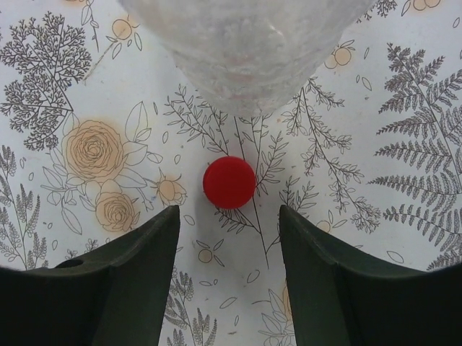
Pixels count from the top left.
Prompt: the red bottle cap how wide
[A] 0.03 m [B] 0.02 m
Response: [A] 0.03 m

